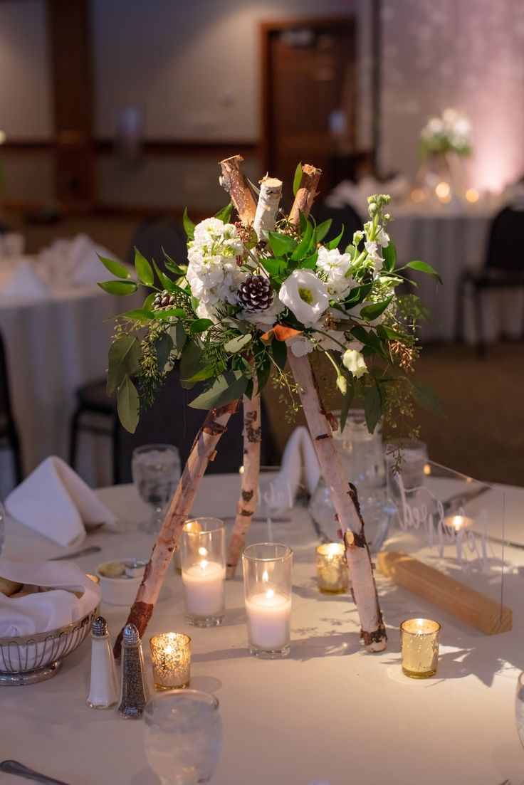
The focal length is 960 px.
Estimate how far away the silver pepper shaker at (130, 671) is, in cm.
118.6
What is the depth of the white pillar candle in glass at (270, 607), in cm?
134.1
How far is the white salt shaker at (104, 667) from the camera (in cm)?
122.2
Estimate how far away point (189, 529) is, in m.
1.504
